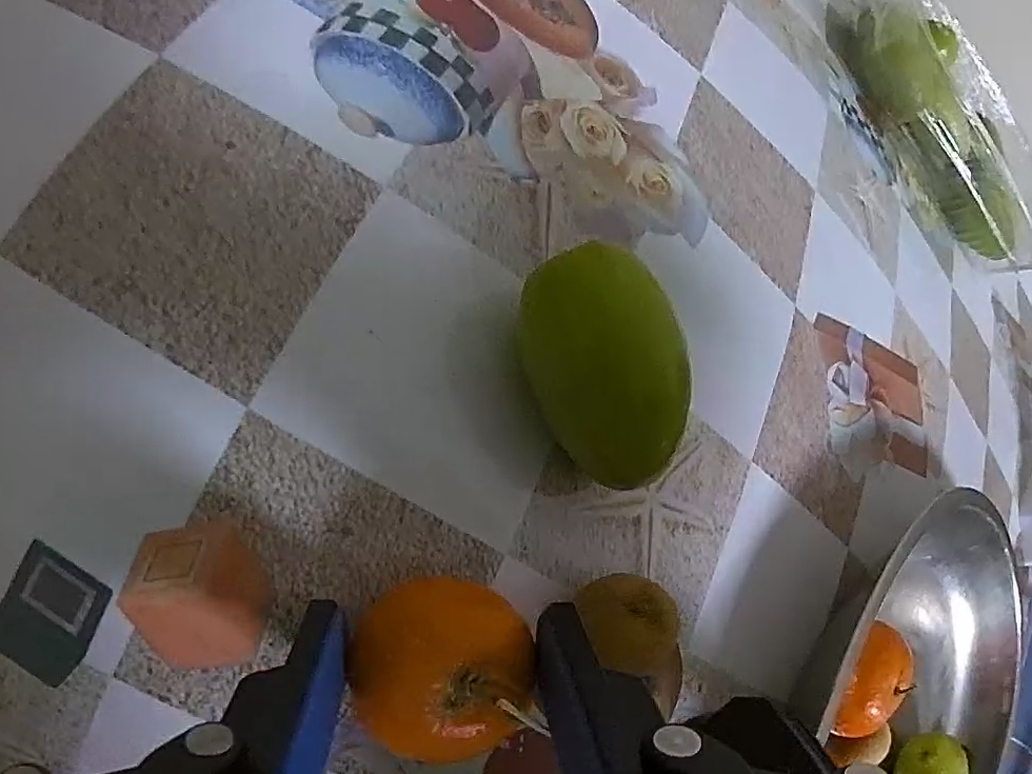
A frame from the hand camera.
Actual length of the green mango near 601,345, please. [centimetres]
5.3
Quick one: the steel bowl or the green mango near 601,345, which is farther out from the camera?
steel bowl
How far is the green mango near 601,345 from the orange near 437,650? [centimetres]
6.8
